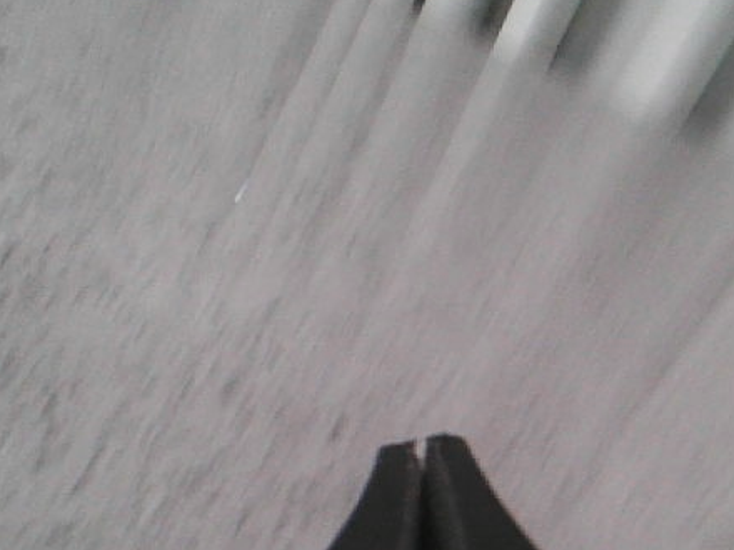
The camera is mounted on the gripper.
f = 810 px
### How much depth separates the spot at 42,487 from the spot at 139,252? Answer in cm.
7.4 cm

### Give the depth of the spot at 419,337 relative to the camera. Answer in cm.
26.8 cm

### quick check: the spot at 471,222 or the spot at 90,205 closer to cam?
The spot at 90,205

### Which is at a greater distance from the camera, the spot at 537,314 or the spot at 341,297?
The spot at 537,314

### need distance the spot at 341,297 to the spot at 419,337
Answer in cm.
2.9 cm

